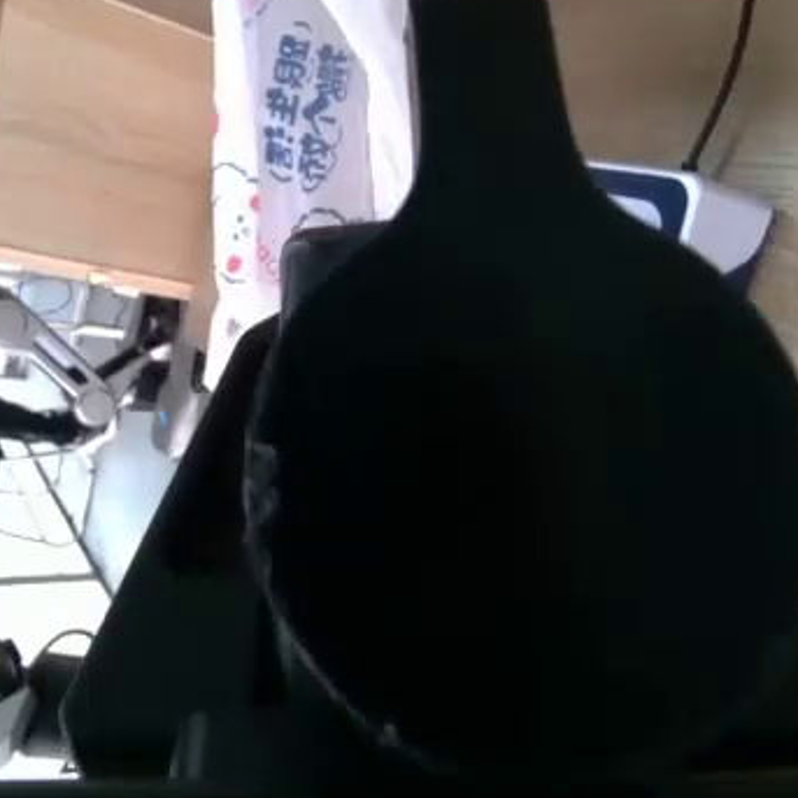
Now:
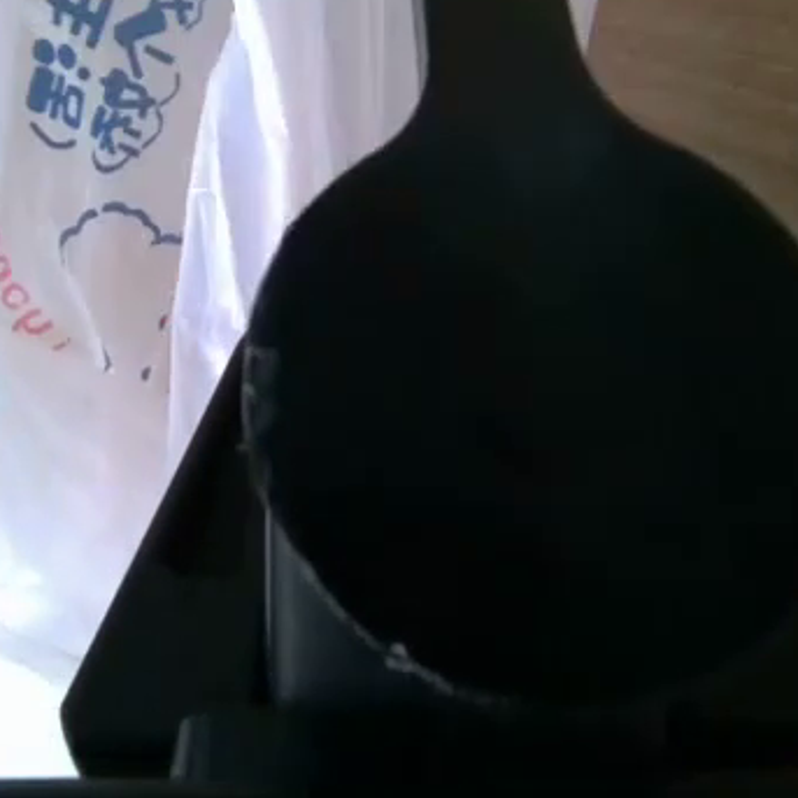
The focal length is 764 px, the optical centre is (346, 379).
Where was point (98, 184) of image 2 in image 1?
[306, 199]
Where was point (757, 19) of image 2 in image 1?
[641, 5]
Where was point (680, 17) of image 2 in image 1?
[604, 16]
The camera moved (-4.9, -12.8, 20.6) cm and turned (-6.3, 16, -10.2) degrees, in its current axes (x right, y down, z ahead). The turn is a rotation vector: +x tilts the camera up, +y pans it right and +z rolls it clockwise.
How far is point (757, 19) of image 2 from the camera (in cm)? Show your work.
Match in image 1: (641, 5)
Lens distortion: small
Corrected for the turn = (641, 5) rotated by (6.3, -16, 10.2) degrees = (491, -31)
Parallax in x = 491 - 757 = -266 px
Pixels from centre = 491 - 346 = 145 px
Depth = (focal length · move right - pixels from centre · move ahead) / parallax = (764 · (-4.9) - 145 · 20.6) / (-266) = (-3743.6 - 2987) / (-266) = -6730.6 / (-266) = 25.3 cm
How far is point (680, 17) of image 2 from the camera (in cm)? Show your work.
Match in image 1: (604, 16)
Lens distortion: small
Corrected for the turn = (604, 16) rotated by (6.3, -16, 10.2) degrees = (456, -31)
Parallax in x = 456 - 680 = -224 px
Pixels from centre = 456 - 346 = 110 px
Depth = (focal length · move right - pixels from centre · move ahead) / parallax = (764 · (-4.9) - 110 · 20.6) / (-224) = (-3743.6 - 2266) / (-224) = -6009.6 / (-224) = 26.8 cm
